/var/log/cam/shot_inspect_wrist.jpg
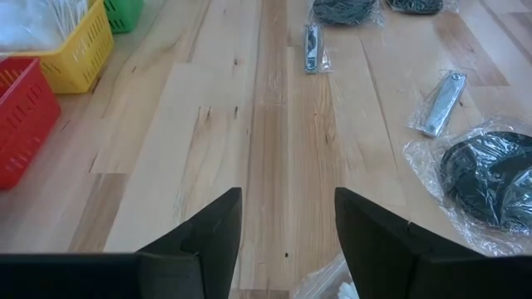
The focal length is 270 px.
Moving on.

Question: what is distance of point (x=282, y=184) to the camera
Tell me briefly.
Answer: Approximately 213 mm.

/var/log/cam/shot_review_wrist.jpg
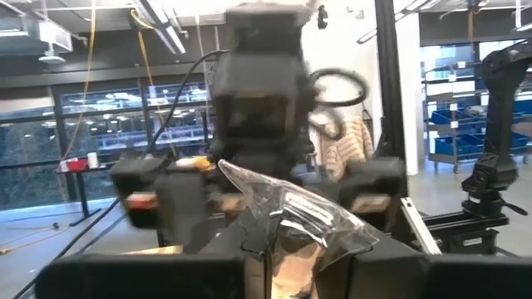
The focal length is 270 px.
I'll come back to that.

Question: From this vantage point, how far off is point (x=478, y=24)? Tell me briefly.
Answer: About 4513 mm from the camera.

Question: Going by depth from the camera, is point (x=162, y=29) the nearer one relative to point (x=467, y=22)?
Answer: Yes.

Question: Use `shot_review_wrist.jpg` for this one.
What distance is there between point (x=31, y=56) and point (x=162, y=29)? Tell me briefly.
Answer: Straight line: 2182 mm.

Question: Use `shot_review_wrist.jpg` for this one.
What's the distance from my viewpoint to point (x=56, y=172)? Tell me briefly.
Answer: About 4131 mm from the camera.

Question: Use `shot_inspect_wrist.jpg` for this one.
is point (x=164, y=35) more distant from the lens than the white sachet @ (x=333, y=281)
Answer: Yes.

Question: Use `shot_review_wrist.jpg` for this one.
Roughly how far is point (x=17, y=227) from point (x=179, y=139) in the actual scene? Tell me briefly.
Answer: Best guess: 2470 mm.

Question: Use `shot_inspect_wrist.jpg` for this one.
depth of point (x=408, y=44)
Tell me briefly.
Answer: Depth: 310 mm.

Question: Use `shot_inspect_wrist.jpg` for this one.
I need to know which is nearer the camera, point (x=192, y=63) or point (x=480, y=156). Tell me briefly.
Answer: Point (x=480, y=156).

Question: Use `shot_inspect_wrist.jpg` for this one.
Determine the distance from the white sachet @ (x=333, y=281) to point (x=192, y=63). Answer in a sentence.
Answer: It comes to 264 mm.

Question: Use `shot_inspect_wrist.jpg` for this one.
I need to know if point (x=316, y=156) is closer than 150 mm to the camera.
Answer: No.

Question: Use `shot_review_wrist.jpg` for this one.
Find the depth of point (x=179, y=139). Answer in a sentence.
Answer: It's 4215 mm away.

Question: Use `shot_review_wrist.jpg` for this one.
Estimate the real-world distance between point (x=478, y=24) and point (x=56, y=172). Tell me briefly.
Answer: Roughly 7292 mm.

